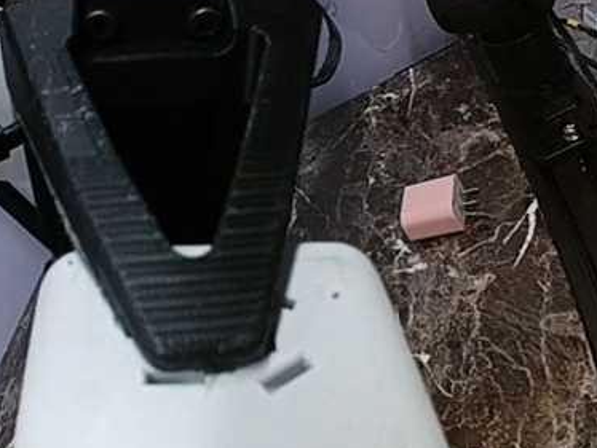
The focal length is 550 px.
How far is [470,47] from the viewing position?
544 mm

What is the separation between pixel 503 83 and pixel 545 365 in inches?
9.65

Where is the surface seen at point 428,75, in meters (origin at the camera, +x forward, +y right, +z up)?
(0.557, 0.141, 0.154)

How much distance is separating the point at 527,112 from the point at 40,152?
0.412m

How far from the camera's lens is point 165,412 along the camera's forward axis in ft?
0.202

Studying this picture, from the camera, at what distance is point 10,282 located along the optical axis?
0.798 meters

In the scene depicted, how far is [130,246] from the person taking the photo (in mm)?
72

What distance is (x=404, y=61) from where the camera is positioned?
0.671 meters

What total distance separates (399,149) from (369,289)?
1.439 feet

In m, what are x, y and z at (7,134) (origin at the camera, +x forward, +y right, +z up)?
(0.133, -0.079, 0.024)

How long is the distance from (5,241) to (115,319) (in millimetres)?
876

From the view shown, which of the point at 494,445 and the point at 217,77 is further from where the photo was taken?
the point at 494,445

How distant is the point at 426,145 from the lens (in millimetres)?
487

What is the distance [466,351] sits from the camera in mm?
327

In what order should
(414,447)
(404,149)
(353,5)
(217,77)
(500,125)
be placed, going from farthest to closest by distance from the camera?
(353,5)
(404,149)
(500,125)
(217,77)
(414,447)

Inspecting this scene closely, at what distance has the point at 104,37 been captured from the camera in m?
0.097

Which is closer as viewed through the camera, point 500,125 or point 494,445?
point 494,445

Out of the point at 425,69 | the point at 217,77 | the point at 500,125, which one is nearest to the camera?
the point at 217,77

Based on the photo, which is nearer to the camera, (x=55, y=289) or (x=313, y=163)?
(x=55, y=289)

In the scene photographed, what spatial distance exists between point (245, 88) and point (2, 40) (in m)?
0.050

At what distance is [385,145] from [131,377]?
478mm

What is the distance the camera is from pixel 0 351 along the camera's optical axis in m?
0.732

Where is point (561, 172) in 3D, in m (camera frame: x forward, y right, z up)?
(0.370, 0.193, 0.034)
